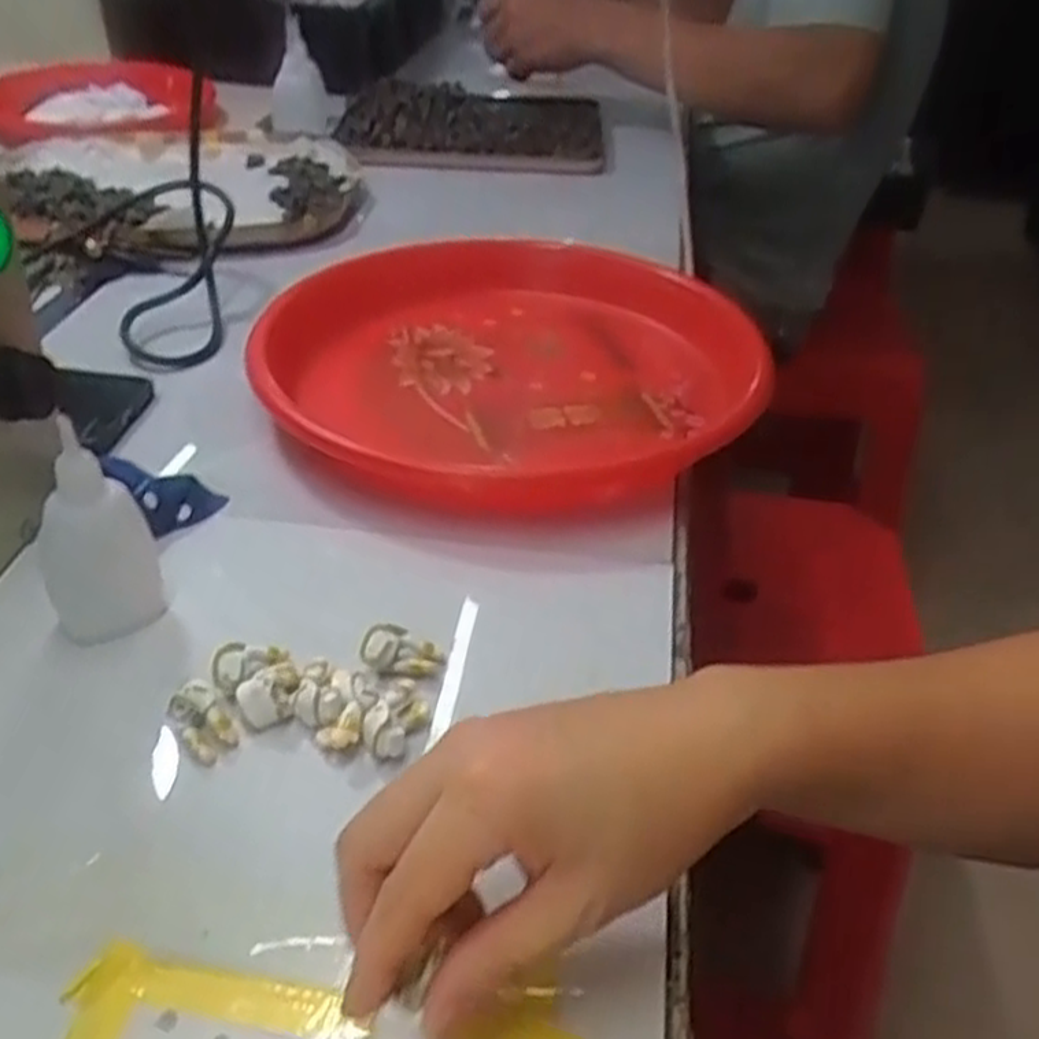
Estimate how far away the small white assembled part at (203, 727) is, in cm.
38.0
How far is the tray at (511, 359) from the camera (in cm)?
58.2
